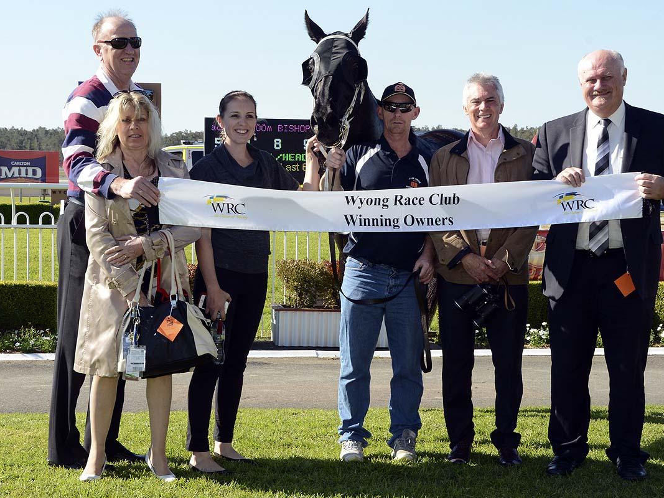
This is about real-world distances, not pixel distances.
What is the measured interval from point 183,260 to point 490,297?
1767 mm

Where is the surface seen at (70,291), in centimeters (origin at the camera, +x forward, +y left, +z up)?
(441, 147, -24)

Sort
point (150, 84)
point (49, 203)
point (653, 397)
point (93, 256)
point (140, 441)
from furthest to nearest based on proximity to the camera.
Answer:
point (49, 203) → point (150, 84) → point (653, 397) → point (140, 441) → point (93, 256)

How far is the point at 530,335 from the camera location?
10292 millimetres

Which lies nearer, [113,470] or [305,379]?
[113,470]

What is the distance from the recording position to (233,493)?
4035 millimetres

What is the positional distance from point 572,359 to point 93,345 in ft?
8.66

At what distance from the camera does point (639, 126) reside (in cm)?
427

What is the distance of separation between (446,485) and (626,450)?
1056mm

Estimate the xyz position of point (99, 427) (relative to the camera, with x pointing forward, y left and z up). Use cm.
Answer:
(416, 123, -95)

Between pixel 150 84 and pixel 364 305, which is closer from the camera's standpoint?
pixel 364 305

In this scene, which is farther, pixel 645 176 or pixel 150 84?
pixel 150 84

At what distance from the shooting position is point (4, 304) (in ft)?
32.3

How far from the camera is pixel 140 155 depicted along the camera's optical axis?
4264 mm

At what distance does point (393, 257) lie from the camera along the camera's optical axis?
467 cm

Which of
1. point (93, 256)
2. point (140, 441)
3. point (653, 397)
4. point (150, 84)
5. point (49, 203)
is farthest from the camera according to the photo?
point (49, 203)

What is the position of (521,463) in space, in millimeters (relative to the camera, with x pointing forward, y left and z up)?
(4630, -1135, -1282)

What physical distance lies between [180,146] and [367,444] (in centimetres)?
2354

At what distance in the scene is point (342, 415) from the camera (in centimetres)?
480

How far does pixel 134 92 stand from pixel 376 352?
5930mm

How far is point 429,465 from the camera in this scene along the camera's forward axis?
4.56 metres

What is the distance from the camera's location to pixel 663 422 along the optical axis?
598 cm

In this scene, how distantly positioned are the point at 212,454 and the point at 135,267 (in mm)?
1376
